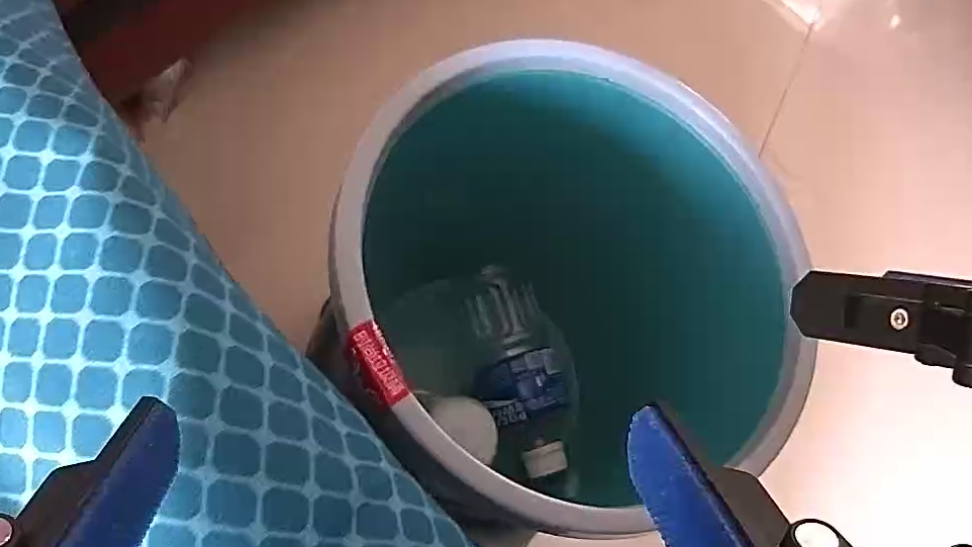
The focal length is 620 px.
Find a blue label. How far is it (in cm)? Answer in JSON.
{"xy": [520, 387], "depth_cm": 40.6}
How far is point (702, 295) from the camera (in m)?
0.332
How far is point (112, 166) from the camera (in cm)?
15.8
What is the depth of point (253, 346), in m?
0.152
